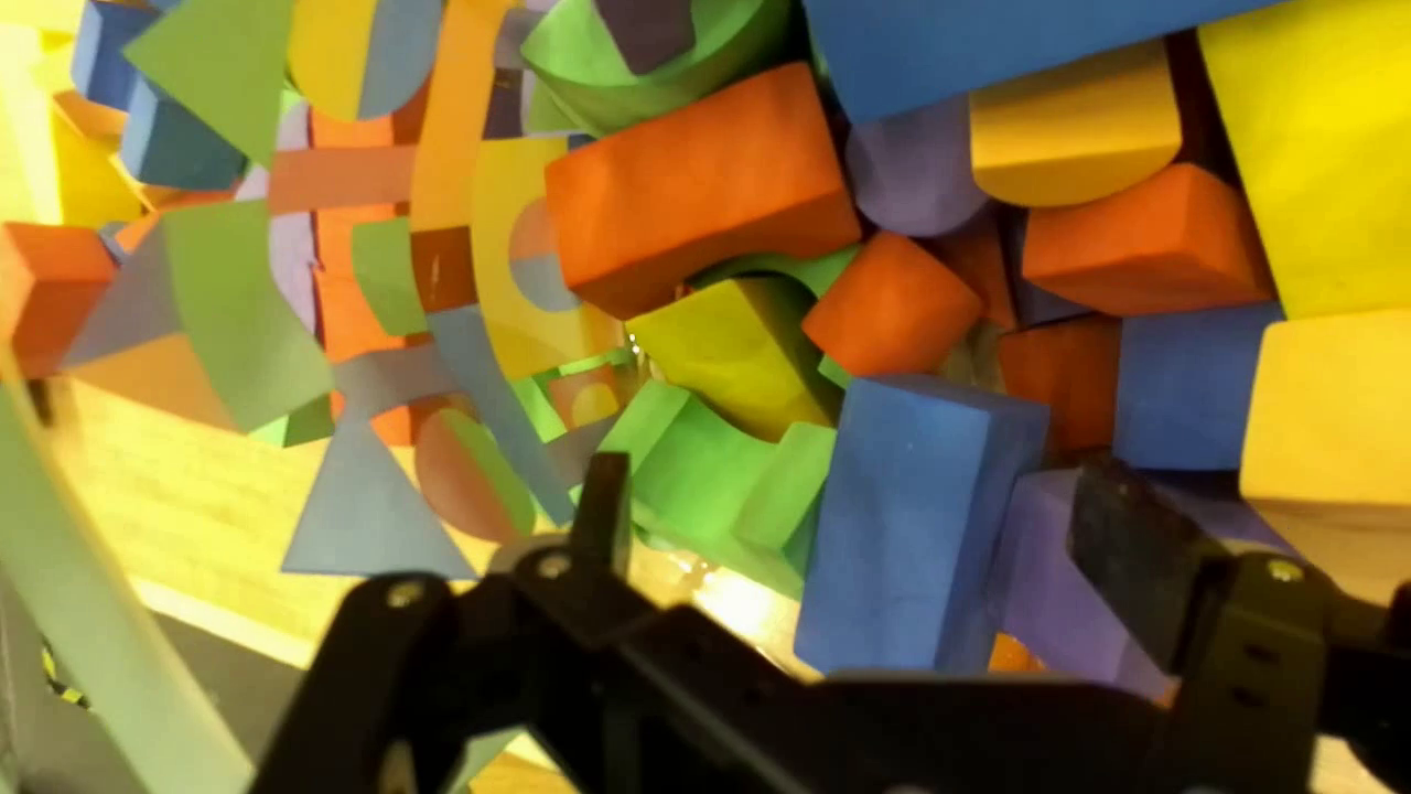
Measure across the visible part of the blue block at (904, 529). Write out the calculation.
Actual span: about 4.1 cm
Opposite edges: (820, 511), (994, 550)
Span in the image = sqrt((994 - 820)^2 + (550 - 511)^2) = 178 px
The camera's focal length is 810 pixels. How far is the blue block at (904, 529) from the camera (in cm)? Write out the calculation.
Distance from the camera = focal length * actual span / span in the image = 810 * 4.1 / 178 = 18.7 cm
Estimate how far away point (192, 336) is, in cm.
15.9
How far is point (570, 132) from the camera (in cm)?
24.0
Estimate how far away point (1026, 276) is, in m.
0.19
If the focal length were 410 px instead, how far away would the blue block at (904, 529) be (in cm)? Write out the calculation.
Distance from the camera = focal length * actual span / span in the image = 410 * 4.1 / 178 = 9.4 cm
